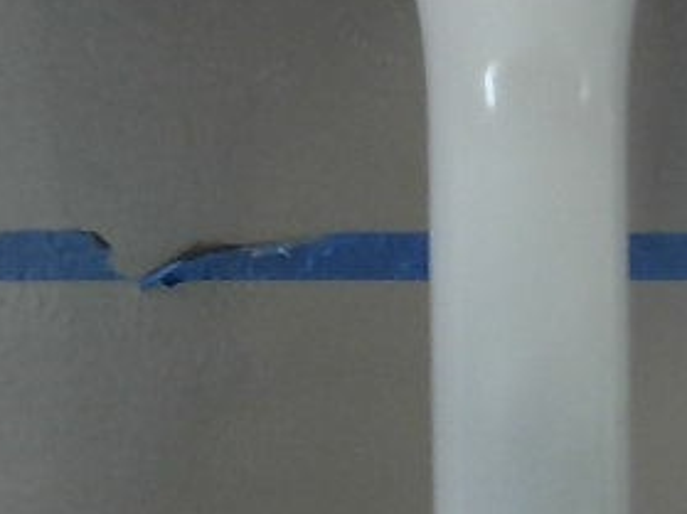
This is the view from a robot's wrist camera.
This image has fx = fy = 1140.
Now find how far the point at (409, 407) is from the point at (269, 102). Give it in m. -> About 0.066 m, straight-line.
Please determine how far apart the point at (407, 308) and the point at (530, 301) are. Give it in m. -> Around 0.083 m, point to point.
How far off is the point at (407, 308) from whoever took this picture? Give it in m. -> Somewhere near 0.214 m.
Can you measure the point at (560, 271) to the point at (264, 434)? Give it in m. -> That's roughly 0.107 m.
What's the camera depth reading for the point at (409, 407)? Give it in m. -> 0.223 m.
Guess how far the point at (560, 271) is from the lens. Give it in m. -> It's about 0.132 m away.
